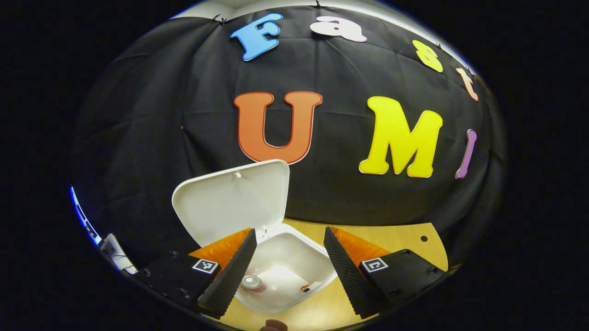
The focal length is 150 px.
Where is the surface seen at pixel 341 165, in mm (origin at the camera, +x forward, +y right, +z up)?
(459, 158, 15)

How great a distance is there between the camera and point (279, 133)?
0.456 m

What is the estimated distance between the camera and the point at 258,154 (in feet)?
1.614

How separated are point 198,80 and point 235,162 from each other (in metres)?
0.466

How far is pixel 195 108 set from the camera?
1.546 feet

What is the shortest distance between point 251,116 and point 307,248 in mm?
463

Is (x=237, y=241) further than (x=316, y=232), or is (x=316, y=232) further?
(x=316, y=232)

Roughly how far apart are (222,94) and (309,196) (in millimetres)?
543

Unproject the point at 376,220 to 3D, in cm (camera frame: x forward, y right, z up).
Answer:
(56.0, 38.4, -26.9)

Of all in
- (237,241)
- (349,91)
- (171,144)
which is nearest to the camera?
(237,241)

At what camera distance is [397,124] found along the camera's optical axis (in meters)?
0.366

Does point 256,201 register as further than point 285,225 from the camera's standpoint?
No

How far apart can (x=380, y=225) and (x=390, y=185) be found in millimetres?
288

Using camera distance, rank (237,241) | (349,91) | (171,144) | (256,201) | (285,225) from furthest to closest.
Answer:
(171,144)
(349,91)
(285,225)
(256,201)
(237,241)

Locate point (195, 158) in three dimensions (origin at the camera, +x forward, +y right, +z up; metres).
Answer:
(0.553, -0.436, 0.056)

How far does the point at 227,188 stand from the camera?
0.173 meters

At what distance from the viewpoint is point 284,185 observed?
0.244m

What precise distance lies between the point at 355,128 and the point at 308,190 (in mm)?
289

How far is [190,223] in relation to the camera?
5.63 inches

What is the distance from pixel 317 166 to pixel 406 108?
390mm

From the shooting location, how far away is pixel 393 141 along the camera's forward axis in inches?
15.30

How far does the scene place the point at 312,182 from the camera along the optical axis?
0.504 m

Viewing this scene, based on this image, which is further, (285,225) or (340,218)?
(340,218)
